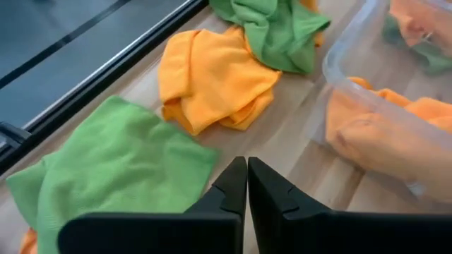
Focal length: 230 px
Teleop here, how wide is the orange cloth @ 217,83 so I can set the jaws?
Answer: 19.0 centimeters
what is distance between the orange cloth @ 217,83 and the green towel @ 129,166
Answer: 16.8 centimeters
